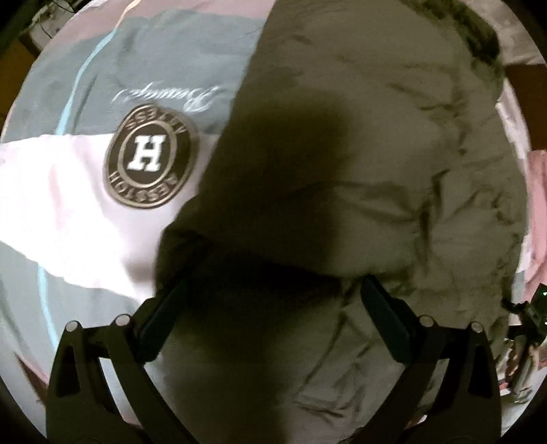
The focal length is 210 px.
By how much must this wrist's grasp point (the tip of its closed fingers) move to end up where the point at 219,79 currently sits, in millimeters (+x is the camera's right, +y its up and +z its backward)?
(-41, 141, -1)

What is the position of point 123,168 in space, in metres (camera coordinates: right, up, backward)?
(-0.107, 0.035, -0.118)

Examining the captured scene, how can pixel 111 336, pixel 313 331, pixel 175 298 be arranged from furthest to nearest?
pixel 313 331
pixel 175 298
pixel 111 336

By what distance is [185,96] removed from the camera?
127 mm

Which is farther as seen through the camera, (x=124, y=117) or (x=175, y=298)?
(x=124, y=117)

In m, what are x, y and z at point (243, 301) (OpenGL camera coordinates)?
(-0.017, -0.047, -0.110)

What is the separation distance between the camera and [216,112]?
5.17 inches

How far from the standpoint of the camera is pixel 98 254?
4.41 inches

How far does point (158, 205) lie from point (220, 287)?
0.067 meters

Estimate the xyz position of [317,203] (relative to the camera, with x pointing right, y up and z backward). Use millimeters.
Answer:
(23, 8, -112)

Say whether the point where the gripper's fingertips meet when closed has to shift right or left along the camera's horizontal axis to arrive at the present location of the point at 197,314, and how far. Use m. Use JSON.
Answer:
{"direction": "left", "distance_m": 0.044}

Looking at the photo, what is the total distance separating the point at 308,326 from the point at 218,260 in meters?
0.066

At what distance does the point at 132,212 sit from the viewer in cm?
11.9

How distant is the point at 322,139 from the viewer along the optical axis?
110 mm

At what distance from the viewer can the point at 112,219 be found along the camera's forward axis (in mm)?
115

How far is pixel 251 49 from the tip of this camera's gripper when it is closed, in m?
0.180

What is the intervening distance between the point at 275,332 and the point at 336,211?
0.255 ft

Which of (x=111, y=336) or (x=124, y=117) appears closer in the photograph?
(x=111, y=336)

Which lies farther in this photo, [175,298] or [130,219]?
[130,219]

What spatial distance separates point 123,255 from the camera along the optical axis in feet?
0.381

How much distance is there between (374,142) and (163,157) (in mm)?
137

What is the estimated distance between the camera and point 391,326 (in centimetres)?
7.4

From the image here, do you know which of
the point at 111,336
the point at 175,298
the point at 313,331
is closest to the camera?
the point at 111,336

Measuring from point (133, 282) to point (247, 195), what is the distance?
0.101m

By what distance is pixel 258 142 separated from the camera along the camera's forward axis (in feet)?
0.357

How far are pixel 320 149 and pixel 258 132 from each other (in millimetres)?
35

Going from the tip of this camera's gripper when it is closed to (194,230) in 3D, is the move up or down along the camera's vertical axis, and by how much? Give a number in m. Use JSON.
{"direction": "up", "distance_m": 0.028}
